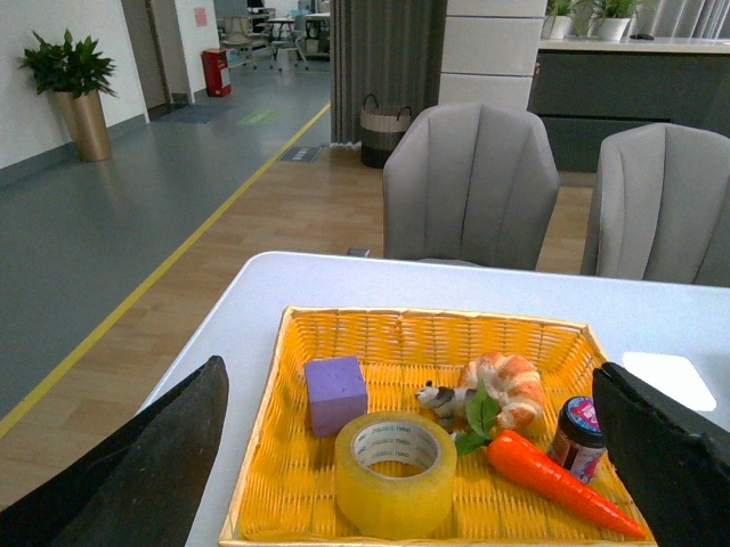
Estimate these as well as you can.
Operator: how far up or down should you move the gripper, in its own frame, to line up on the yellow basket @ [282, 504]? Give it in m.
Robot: down by 0.323
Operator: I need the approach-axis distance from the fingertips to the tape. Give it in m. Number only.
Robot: 0.146
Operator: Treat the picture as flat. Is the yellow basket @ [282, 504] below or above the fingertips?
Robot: below
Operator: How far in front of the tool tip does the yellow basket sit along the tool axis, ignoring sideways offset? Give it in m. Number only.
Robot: 0.183
